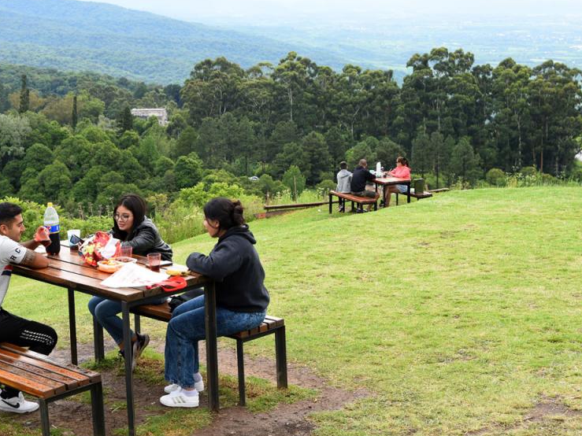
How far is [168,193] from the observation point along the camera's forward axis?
60.1 metres

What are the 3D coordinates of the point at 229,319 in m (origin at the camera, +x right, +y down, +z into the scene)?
(-0.41, 0.68, 5.35)

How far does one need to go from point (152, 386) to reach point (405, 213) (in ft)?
28.2

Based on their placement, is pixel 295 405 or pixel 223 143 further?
pixel 223 143

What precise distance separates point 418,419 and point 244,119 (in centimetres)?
6886

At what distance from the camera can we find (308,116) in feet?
242

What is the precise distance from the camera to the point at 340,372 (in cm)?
623

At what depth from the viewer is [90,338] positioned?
718 centimetres

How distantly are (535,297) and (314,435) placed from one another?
4.07 m

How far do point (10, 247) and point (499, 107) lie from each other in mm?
65279

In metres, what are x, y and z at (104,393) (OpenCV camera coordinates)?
(-1.37, 1.29, 5.82)

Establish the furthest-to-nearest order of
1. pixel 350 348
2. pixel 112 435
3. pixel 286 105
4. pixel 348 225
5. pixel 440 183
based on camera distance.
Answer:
1. pixel 286 105
2. pixel 440 183
3. pixel 348 225
4. pixel 350 348
5. pixel 112 435

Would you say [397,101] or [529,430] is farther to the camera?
[397,101]

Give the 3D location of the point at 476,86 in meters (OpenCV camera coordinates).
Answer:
(15.06, -10.73, 67.24)

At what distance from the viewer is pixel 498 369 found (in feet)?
20.4

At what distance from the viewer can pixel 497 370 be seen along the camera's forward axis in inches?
244

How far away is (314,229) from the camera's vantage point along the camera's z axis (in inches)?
512

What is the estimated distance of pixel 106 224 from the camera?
30.2 m

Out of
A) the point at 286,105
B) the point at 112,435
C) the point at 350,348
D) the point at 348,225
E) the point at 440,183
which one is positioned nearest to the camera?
the point at 112,435

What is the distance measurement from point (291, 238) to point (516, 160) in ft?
187

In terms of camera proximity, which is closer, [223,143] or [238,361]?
[238,361]

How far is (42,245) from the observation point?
229 inches

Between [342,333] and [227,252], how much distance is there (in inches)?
93.8
